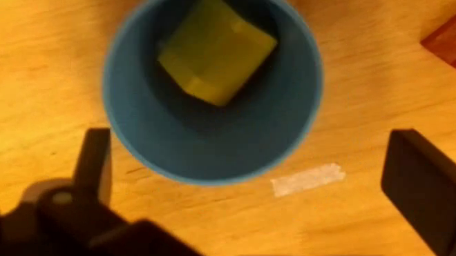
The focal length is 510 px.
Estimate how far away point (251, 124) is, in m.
0.231
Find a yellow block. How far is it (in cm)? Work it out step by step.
Position in the image: (216, 50)
Endpoints: (184, 91), (241, 17)
Apparent size = √((241 − 184)² + (91 − 17)²) = 93 px
Physical size ≈ 4.2 cm
Distance from the camera = focal length × physical size / apparent size = 510 × 4.2 / 93 = 23.0 cm
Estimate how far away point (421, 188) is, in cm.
14.1
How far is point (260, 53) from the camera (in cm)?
22.5
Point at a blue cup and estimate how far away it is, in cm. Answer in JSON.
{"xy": [210, 145], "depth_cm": 22.8}
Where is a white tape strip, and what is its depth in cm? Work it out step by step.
Position in the image: (323, 174)
Endpoints: (273, 189), (342, 170)
Apparent size = √((342 − 273)² + (189 − 170)²) = 72 px
Physical size ≈ 3.9 cm
Distance from the camera = focal length × physical size / apparent size = 510 × 3.9 / 72 = 27.6 cm
